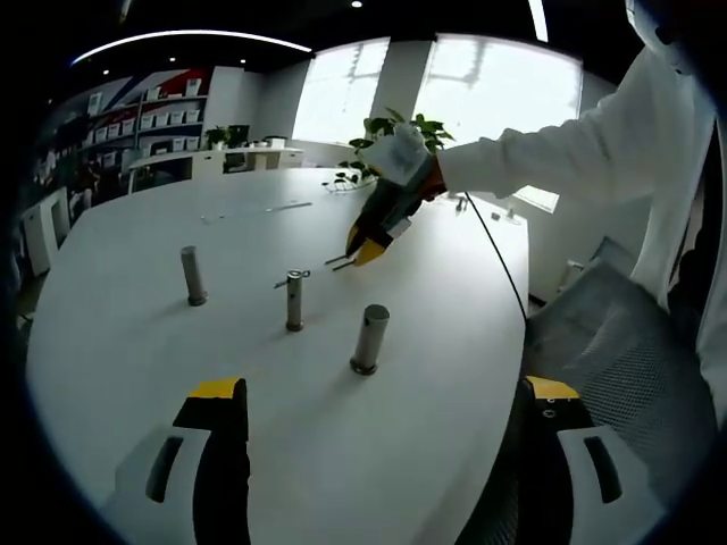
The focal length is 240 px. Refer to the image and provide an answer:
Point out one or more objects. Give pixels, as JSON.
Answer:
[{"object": "mesh office chair", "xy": [619, 329]}]

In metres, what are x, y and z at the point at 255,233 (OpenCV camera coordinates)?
(-0.227, -0.083, 0.397)

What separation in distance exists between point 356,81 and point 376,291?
3.723 metres

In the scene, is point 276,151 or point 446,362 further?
point 276,151

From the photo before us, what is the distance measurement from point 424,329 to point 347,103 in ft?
12.243

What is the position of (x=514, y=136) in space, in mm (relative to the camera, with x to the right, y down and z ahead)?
(178, -187, 240)

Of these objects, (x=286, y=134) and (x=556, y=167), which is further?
(x=286, y=134)

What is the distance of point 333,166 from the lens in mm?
3305

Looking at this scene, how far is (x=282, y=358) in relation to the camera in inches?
7.76

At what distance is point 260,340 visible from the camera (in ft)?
0.678

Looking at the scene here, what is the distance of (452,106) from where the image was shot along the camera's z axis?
2.048 metres

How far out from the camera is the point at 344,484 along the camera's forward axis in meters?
0.116

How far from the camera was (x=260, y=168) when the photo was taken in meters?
3.119

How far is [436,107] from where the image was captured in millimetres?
2147

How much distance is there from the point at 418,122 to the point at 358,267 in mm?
748

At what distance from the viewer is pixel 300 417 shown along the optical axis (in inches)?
6.04

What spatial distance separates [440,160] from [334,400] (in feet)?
0.987

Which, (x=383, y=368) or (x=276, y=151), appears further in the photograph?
(x=276, y=151)
